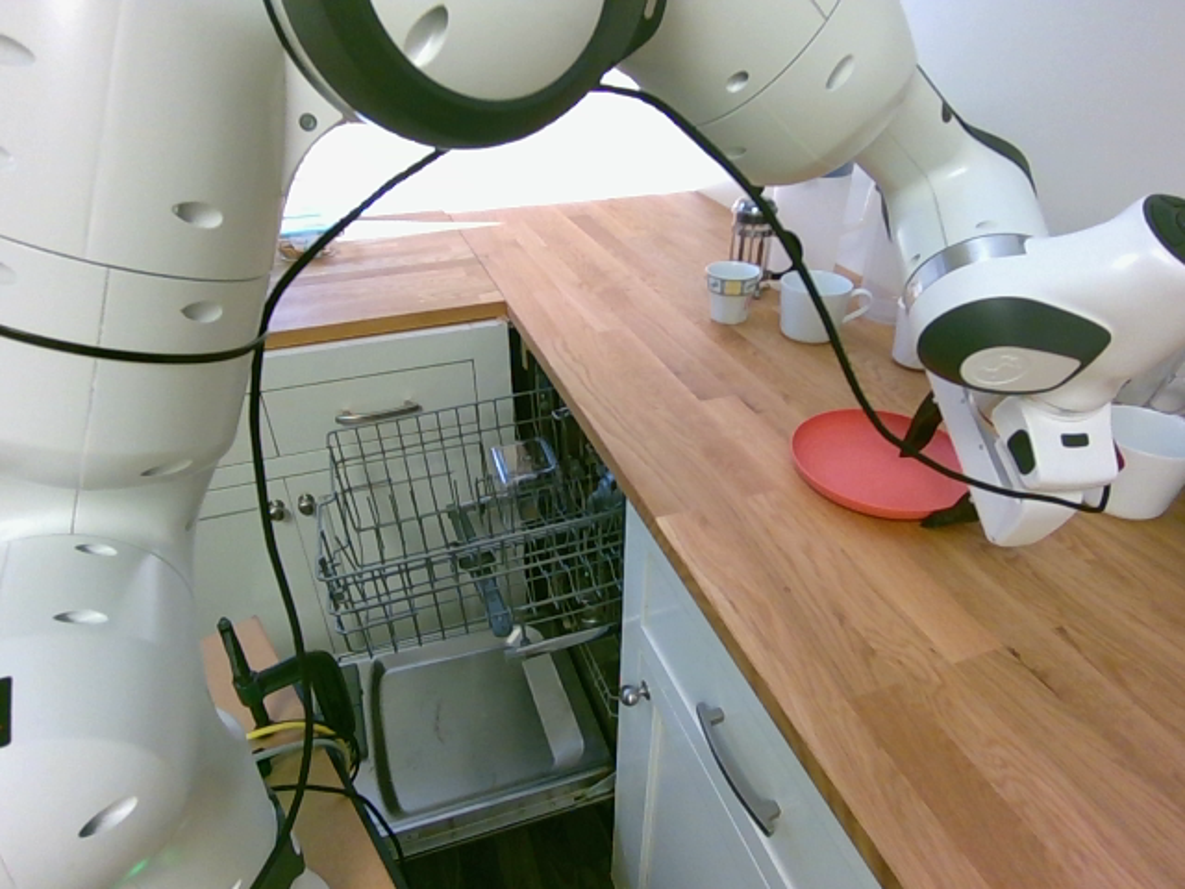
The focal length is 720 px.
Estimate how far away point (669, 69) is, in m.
0.300
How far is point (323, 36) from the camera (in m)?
0.200
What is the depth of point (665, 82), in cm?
30.9
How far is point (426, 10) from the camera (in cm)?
18.7
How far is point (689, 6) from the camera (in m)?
0.273
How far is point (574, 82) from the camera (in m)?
0.217
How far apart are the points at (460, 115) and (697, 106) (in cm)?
14.5
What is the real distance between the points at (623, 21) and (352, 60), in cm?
8.0
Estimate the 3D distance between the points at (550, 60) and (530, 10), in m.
0.015
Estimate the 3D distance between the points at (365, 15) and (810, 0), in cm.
18.0
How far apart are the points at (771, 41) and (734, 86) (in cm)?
2.2
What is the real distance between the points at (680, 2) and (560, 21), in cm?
9.7
